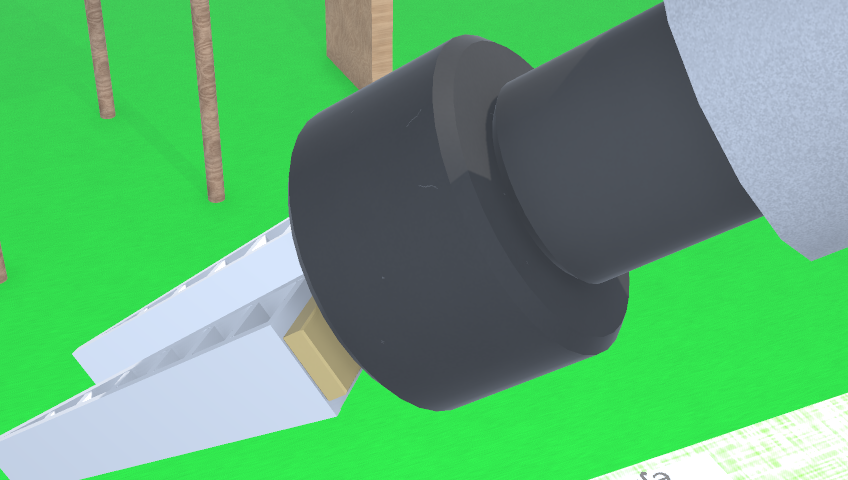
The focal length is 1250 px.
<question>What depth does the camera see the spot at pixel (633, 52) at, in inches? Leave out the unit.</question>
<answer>10.3</answer>
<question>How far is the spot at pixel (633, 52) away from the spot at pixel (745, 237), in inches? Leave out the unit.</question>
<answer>70.9</answer>
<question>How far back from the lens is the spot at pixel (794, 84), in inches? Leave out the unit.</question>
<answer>9.0</answer>
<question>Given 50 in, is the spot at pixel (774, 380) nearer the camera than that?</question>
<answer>No.</answer>
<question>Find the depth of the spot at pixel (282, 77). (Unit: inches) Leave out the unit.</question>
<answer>97.2</answer>
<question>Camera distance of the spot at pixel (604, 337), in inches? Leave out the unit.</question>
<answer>11.4</answer>
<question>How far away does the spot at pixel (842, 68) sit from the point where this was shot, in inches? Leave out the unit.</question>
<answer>8.9</answer>
